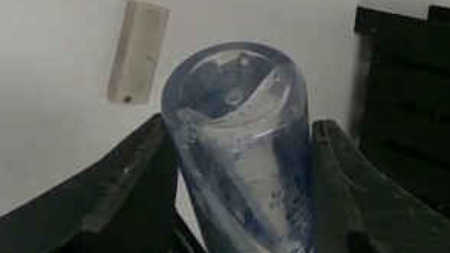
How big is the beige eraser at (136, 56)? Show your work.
True size ≈ 5.4 cm
Endpoints: (126, 103), (149, 3)
Apparent size = √((149 − 126)² + (103 − 3)²) = 103 px
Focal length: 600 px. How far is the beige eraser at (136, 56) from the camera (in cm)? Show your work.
Depth = focal length × true size ÷ apparent size = 600 × 5.4 ÷ 103 = 31.5 cm
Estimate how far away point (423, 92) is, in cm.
40.9
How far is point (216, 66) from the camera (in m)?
0.154
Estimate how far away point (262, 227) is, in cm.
15.0
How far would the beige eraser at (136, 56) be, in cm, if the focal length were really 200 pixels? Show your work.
Depth = focal length × true size ÷ apparent size = 200 × 5.4 ÷ 103 = 10.5 cm
